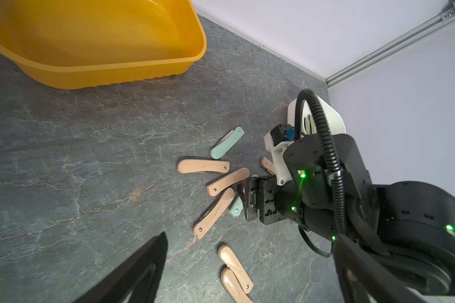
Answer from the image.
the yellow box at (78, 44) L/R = left
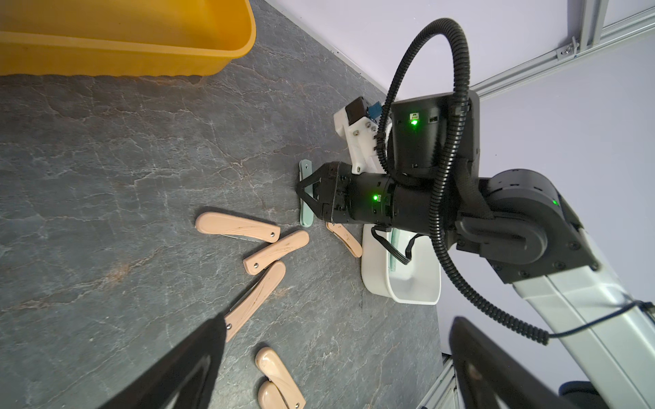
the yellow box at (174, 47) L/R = left
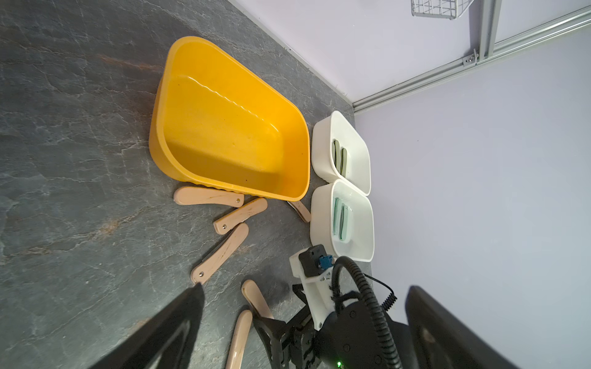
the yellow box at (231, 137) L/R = left
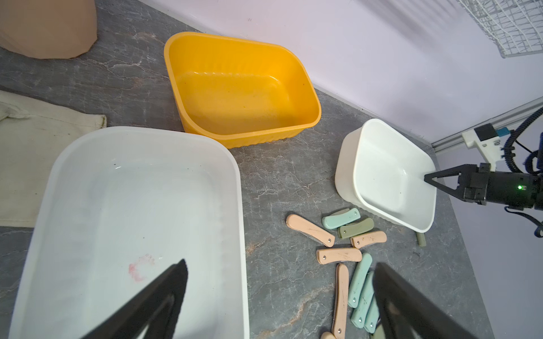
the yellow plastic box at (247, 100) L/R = left
